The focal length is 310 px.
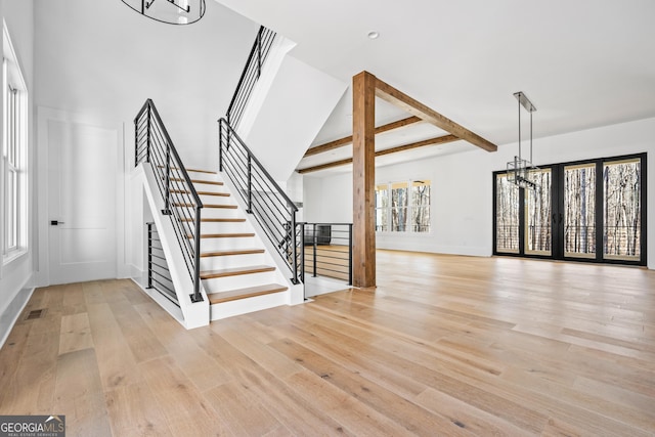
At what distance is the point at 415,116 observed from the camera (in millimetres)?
5531

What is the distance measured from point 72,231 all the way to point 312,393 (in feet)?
14.6

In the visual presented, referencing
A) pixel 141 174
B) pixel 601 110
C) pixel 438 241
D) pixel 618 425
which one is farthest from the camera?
pixel 438 241

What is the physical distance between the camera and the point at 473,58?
3641mm

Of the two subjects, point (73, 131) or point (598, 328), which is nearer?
point (598, 328)

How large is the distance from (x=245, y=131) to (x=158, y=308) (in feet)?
9.02

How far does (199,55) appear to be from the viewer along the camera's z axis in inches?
224

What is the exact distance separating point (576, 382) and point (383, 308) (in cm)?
155

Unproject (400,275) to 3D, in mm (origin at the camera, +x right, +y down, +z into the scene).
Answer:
(1143, 895, 4824)

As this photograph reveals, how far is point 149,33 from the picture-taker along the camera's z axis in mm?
5207

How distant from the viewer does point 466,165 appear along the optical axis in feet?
27.2

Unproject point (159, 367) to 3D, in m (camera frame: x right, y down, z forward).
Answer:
(-0.94, 0.84, 1.73)

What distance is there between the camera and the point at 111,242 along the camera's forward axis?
4.48 meters

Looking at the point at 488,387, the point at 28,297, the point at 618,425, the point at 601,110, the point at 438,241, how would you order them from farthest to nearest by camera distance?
the point at 438,241 → the point at 601,110 → the point at 28,297 → the point at 488,387 → the point at 618,425

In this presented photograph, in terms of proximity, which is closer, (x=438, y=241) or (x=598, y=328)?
(x=598, y=328)

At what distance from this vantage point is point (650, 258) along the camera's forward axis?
5652 mm

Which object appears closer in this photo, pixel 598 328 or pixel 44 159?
pixel 598 328

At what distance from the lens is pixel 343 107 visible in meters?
5.29

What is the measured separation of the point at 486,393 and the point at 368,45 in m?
3.30

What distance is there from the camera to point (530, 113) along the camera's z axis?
5.32 meters

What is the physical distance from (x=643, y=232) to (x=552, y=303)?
4.46 m

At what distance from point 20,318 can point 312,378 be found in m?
2.63

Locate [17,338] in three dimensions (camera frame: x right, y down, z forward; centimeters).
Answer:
(-213, 83, 213)
